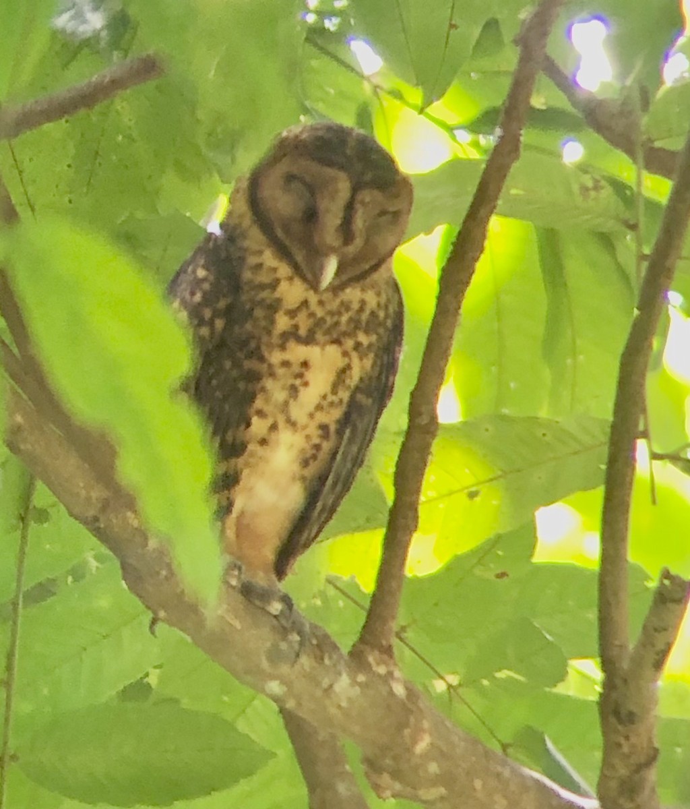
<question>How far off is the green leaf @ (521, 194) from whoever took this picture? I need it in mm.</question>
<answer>Its depth is about 928 mm.</answer>
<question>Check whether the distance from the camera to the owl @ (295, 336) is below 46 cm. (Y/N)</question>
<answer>N.</answer>
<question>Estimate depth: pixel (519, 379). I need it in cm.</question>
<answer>Roughly 106.0 cm.</answer>
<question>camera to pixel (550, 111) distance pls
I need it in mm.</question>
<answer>Approximately 981 mm.</answer>
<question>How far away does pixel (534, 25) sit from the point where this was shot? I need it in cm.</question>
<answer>82.0 cm or so.</answer>
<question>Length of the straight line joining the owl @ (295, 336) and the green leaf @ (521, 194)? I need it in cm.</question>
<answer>22.5 cm</answer>
